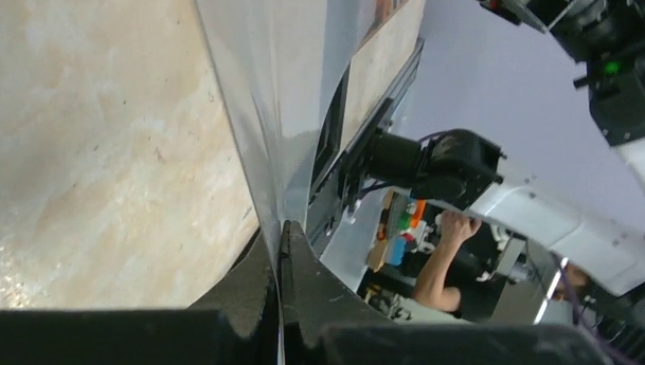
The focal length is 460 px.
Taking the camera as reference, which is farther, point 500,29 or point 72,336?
point 500,29

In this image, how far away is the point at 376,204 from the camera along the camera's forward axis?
90.0cm

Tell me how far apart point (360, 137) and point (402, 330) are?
1.732ft

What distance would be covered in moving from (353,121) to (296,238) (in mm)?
379

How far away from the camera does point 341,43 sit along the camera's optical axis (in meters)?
0.356

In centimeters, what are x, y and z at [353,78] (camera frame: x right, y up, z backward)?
(2.8, 9.8, -43.3)

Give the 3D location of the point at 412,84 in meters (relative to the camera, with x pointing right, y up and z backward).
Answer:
(0.157, 0.175, -0.822)

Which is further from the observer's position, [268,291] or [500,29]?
[500,29]

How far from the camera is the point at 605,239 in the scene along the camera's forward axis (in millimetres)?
522

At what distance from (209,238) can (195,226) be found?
0.076 ft

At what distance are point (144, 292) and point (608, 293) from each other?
1.792 feet

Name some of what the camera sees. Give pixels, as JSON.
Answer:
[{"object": "clear sheet", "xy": [292, 56]}]

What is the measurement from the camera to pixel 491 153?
54.7 cm

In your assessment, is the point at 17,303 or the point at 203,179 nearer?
the point at 17,303

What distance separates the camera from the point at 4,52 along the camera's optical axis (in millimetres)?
103

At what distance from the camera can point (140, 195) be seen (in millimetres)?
175

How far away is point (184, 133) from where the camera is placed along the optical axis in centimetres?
19.1

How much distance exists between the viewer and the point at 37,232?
5.17 inches
